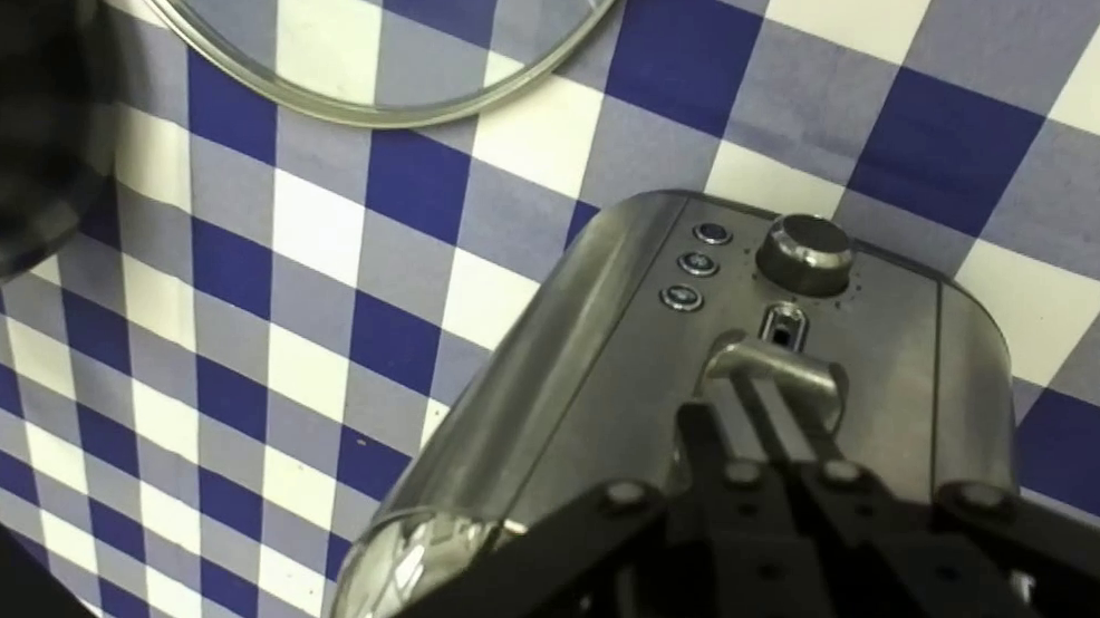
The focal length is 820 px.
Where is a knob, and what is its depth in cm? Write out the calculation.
Position in the image: (802, 256)
Edges: (758, 247), (851, 262)
Size in pixels = sqrt((851 - 758)^2 + (262 - 247)^2) = 94 px
True size: about 2.6 cm
Distance from the camera = focal length * true size / size in pixels = 820 * 2.6 / 94 = 22.7 cm
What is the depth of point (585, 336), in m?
0.21
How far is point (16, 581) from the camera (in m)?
0.81
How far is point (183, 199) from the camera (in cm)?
38.1
